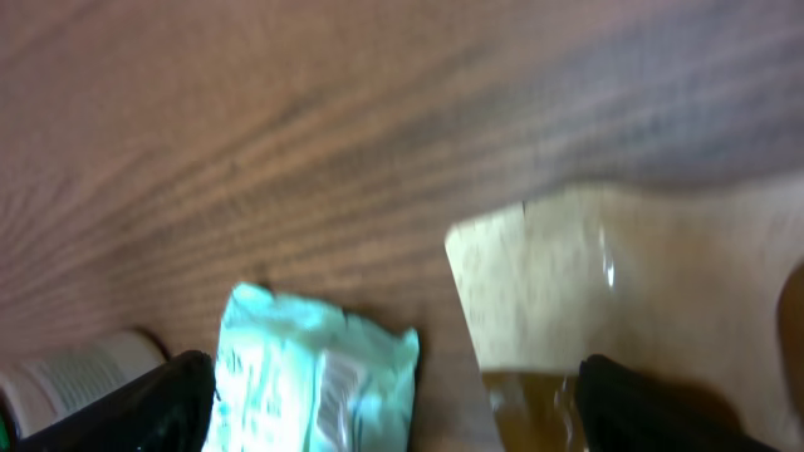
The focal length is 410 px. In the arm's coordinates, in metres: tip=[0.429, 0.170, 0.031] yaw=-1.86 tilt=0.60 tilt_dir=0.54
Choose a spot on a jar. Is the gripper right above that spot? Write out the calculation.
Jar: at (54, 383)
Where the gripper would land: (454, 329)
Gap right in the picture ≈ -0.154 m
Gap up in the picture ≈ -0.032 m
Picture right, in the arm's axes = (cos(yaw), sin(yaw)) = (cos(-1.86), sin(-1.86)) = (-0.285, -0.958)
Picture up, in the arm's axes = (-sin(yaw), cos(yaw)) = (0.958, -0.285)
Move = gap right × picture right + gap up × picture up = -0.154 × (-0.285, -0.958) + (-0.032) × (0.958, -0.285) = (0.013, 0.157) m
Target = tip + move = (0.429, 0.170) + (0.013, 0.157) = (0.442, 0.327) m
Distance to move = √(0.013² + 0.157²) = 0.158 m
Lined up (within 0.02 m)? 0.158 ≥ 0.02, so no
